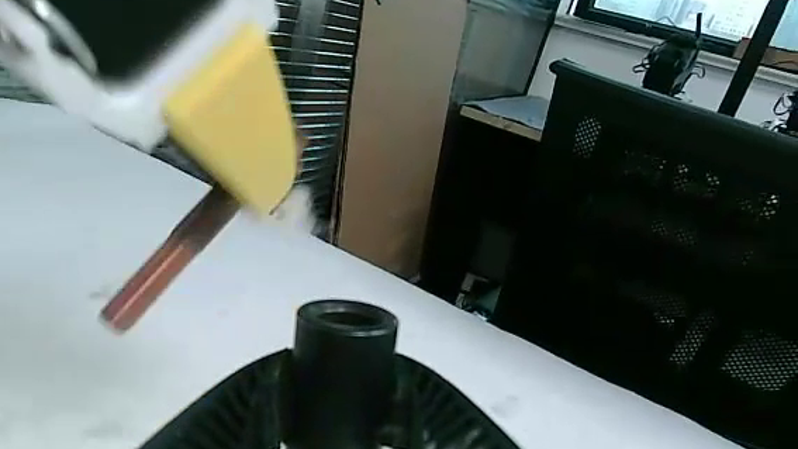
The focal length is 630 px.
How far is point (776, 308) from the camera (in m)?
0.49
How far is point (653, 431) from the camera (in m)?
0.40
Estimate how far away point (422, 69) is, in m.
1.23
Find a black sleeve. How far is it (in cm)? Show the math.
Position in the image: (341, 420)
Endpoints: (281, 402), (393, 411)
Size in pixels = sqrt((393 - 281)^2 + (411 - 402)^2) = 112 px
Actual size: about 2.1 cm
Depth = focal length * actual size / size in pixels = 630 * 2.1 / 112 = 11.8 cm
